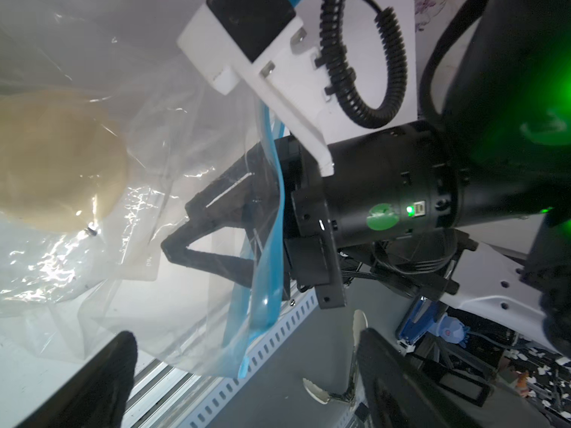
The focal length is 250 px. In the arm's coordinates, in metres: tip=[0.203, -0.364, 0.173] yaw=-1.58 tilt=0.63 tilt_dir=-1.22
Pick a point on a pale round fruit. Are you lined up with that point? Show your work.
Pale round fruit: pixel (48, 153)
Where the gripper would land, going straight down: (175, 254)
Offset right in the image: about -0.056 m
Offset up in the image: about 0.061 m
Image right, in the arm's axes = (cos(yaw), sin(yaw)) = (cos(-1.58), sin(-1.58)) = (-0.009, -1.000)
Image up, in the arm's axes = (-sin(yaw), cos(yaw)) = (1.000, -0.009)
Move = offset right * image right + offset up * image up = -0.056 * (-0.009, -1.000) + 0.061 * (1.000, -0.009) = (0.062, 0.055) m
New position = tip + move = (0.203, -0.364) + (0.062, 0.055) = (0.265, -0.309) m
Length of the move = sqrt(0.062^2 + 0.055^2) = 0.083 m
Lined up (within 0.02 m)? 0.083 >= 0.02, so no
